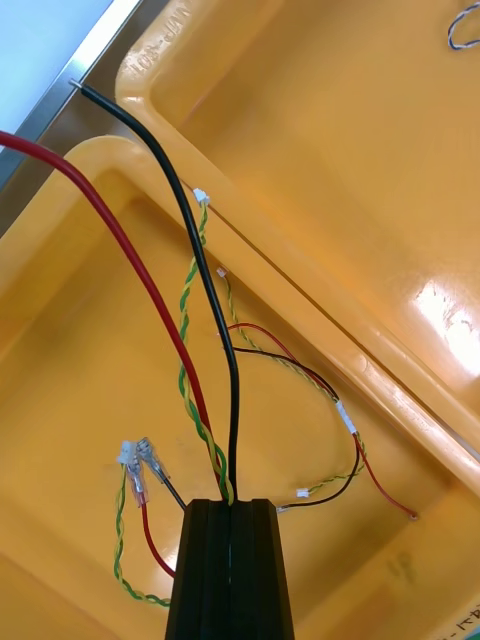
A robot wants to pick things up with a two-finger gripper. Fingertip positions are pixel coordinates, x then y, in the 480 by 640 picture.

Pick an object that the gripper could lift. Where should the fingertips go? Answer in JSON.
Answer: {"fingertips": [[136, 177], [186, 140]]}

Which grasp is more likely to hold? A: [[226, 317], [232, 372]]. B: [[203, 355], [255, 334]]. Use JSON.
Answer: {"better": "B", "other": "finger_hits_object"}

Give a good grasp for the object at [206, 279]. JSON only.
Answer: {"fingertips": [[195, 321], [245, 308]]}

